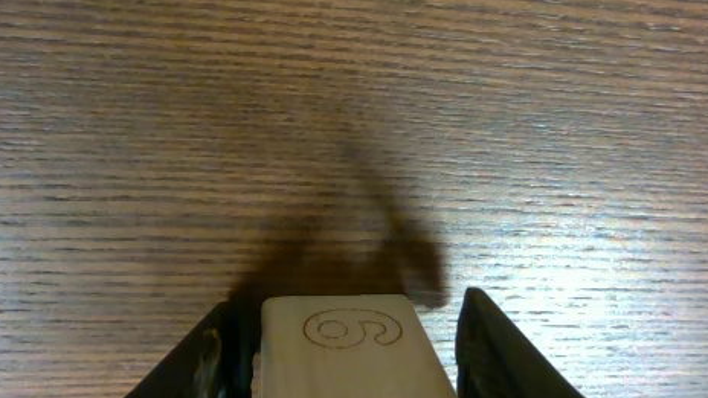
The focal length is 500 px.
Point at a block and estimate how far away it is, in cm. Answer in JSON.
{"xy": [351, 365], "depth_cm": 7.9}
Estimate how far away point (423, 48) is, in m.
0.088
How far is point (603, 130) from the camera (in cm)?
9.8
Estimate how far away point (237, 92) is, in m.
0.086
